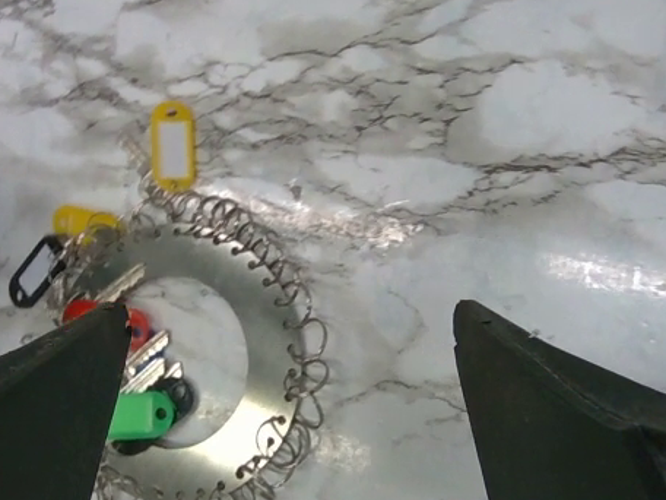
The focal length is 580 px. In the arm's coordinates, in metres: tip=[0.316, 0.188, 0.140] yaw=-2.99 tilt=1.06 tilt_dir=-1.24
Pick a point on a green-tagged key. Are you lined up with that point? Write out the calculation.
Green-tagged key: pixel (142, 417)
Spot straight below the gripper: (381, 323)
Gap right in the image ≈ -0.119 m
Gap up in the image ≈ -0.045 m
Image right, in the arm's axes = (cos(yaw), sin(yaw)) = (cos(-2.99), sin(-2.99)) = (-0.989, -0.151)
Image up, in the arm's axes = (-sin(yaw), cos(yaw)) = (0.151, -0.989)
Move = gap right × image right + gap up × image up = -0.119 × (-0.989, -0.151) + (-0.045) × (0.151, -0.989) = (0.111, 0.062) m
New position = tip + move = (0.316, 0.188) + (0.111, 0.062) = (0.427, 0.250) m
Distance to move = √(0.111² + 0.062²) = 0.127 m
Lined up (within 0.02 m)? 0.127 ≥ 0.02, so no
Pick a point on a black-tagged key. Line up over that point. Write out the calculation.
Black-tagged key: pixel (29, 282)
Spot straight below the gripper: (381, 323)
Gap right in the image ≈ -0.201 m
Gap up in the image ≈ 0.027 m
Image right, in the arm's axes = (cos(yaw), sin(yaw)) = (cos(-2.99), sin(-2.99)) = (-0.989, -0.151)
Image up, in the arm's axes = (-sin(yaw), cos(yaw)) = (0.151, -0.989)
Move = gap right × image right + gap up × image up = -0.201 × (-0.989, -0.151) + 0.027 × (0.151, -0.989) = (0.203, 0.004) m
New position = tip + move = (0.316, 0.188) + (0.203, 0.004) = (0.519, 0.192) m
Distance to move = √(0.203² + 0.004²) = 0.203 m
Lined up to begin with (within 0.02 m)? 0.203 ≥ 0.02, so no
